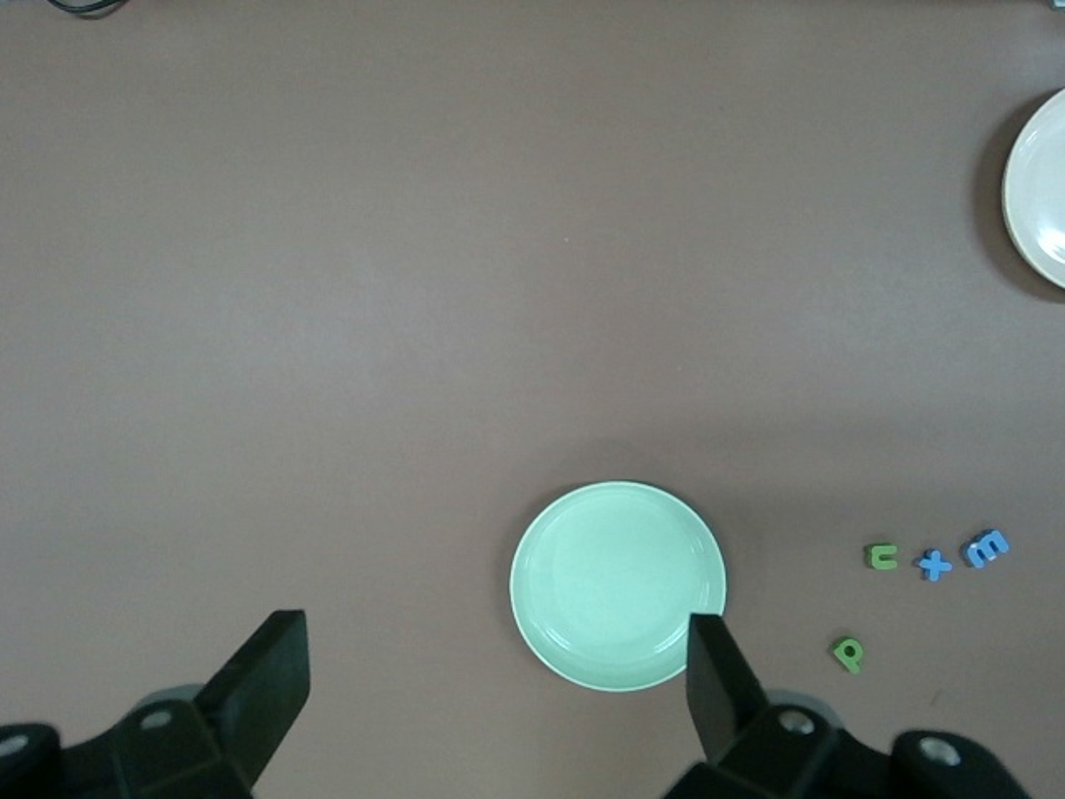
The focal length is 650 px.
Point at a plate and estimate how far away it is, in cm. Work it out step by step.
Pixel: (619, 561)
Edge pixels: (556, 672), (673, 497)
Apparent size = √((673 − 556)² + (672 − 497)²) = 211 px
True size ≈ 19.6 cm
Depth = focal length × true size ÷ apparent size = 650 × 19.6 ÷ 211 = 60.4 cm
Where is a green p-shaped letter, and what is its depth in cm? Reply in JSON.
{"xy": [849, 650], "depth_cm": 61.9}
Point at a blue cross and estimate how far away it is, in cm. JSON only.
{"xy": [934, 565], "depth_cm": 60.9}
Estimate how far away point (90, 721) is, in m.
0.639
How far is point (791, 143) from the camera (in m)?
0.598
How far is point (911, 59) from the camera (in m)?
0.591
